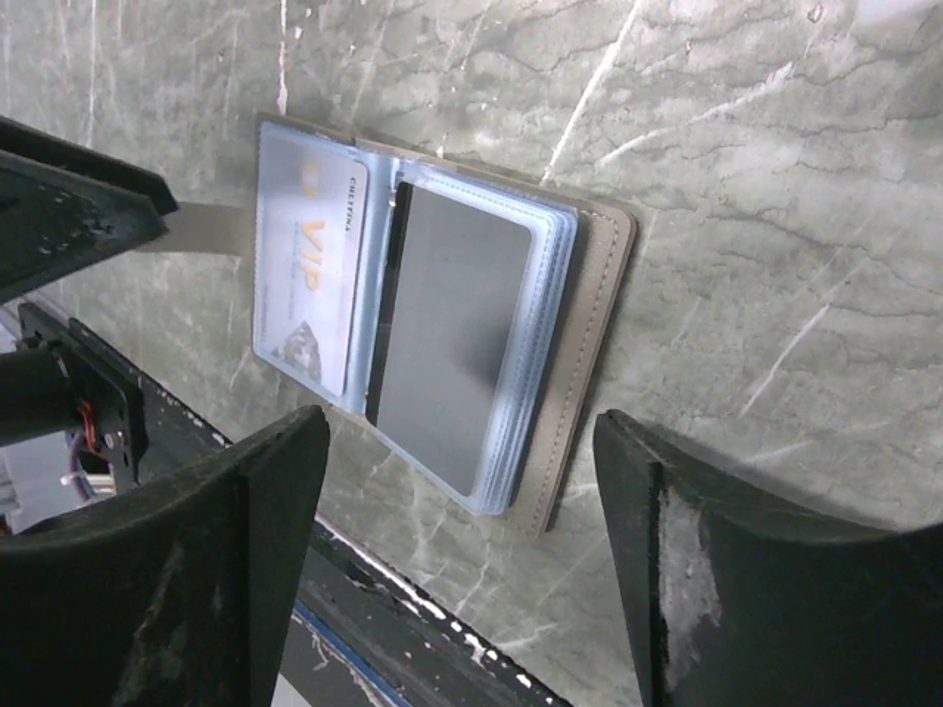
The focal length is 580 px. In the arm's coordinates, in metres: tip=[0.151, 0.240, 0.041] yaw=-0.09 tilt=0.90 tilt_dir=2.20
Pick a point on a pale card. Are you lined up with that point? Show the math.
Pale card: at (313, 273)
Where the gripper would land if lowered vertically: (510, 398)
Error right in the picture ≈ -0.090 m
Error up in the picture ≈ 0.028 m
Picture right, in the arm's axes = (cos(yaw), sin(yaw)) = (cos(-0.09), sin(-0.09)) = (0.996, -0.090)
Picture up, in the arm's axes = (-sin(yaw), cos(yaw)) = (0.090, 0.996)
Move = error right × picture right + error up × picture up = -0.090 × (0.996, -0.090) + 0.028 × (0.090, 0.996) = (-0.087, 0.036) m
New position = tip + move = (0.151, 0.240) + (-0.087, 0.036) = (0.064, 0.276) m
Distance to move = √((-0.087)² + 0.036²) = 0.094 m
Lined up (within 0.02 m)? 0.094 ≥ 0.02, so no
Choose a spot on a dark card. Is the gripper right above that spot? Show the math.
Dark card: at (450, 346)
Where the gripper would land if lowered vertically: (510, 398)
Error right in the picture ≈ -0.023 m
Error up in the picture ≈ 0.011 m
Picture right, in the arm's axes = (cos(yaw), sin(yaw)) = (cos(-0.09), sin(-0.09)) = (0.996, -0.090)
Picture up, in the arm's axes = (-sin(yaw), cos(yaw)) = (0.090, 0.996)
Move = error right × picture right + error up × picture up = -0.023 × (0.996, -0.090) + 0.011 × (0.090, 0.996) = (-0.022, 0.013) m
New position = tip + move = (0.151, 0.240) + (-0.022, 0.013) = (0.129, 0.253) m
Distance to move = √((-0.022)² + 0.013²) = 0.026 m
Lined up (within 0.02 m)? 0.026 ≥ 0.02, so no
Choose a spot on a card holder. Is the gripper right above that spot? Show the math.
Card holder: at (587, 315)
Where the gripper would land if lowered vertically: (510, 398)
Error right in the picture ≈ 0.016 m
Error up in the picture ≈ 0.024 m
Picture right, in the arm's axes = (cos(yaw), sin(yaw)) = (cos(-0.09), sin(-0.09)) = (0.996, -0.090)
Picture up, in the arm's axes = (-sin(yaw), cos(yaw)) = (0.090, 0.996)
Move = error right × picture right + error up × picture up = 0.016 × (0.996, -0.090) + 0.024 × (0.090, 0.996) = (0.018, 0.022) m
New position = tip + move = (0.151, 0.240) + (0.018, 0.022) = (0.169, 0.262) m
Distance to move = √(0.018² + 0.022²) = 0.028 m
Lined up (within 0.02 m)? 0.028 ≥ 0.02, so no
